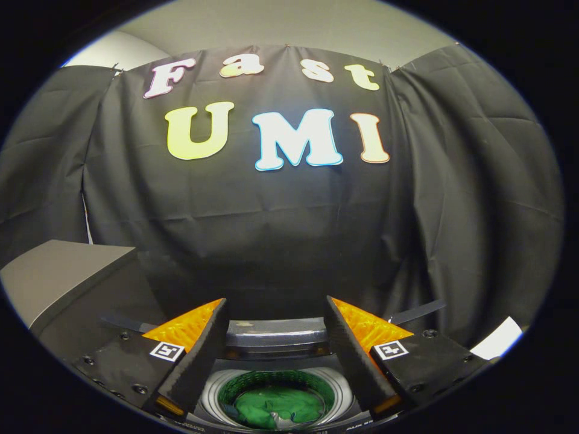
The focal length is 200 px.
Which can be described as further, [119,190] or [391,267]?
[391,267]

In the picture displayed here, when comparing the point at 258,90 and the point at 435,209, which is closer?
the point at 435,209

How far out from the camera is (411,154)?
0.769 metres

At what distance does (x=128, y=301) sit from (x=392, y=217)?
100.1cm

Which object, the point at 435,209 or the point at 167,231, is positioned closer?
the point at 435,209

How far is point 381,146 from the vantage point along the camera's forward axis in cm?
82.3

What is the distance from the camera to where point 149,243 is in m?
0.759

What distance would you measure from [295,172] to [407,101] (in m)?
0.855

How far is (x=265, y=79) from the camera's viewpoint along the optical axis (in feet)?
2.461

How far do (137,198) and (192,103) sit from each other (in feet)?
1.942

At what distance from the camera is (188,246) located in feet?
2.615

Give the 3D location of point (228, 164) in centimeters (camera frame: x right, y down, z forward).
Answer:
(-26.1, -26.1, 79.7)

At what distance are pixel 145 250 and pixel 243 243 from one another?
497mm

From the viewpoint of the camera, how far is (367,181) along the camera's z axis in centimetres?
84.0

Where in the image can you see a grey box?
(63,271)

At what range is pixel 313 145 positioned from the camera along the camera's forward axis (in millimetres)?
794

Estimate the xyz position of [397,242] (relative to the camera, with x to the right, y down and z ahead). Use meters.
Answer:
(0.533, 0.137, 0.860)

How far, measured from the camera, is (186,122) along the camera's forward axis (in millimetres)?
741

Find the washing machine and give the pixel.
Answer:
[274, 337]
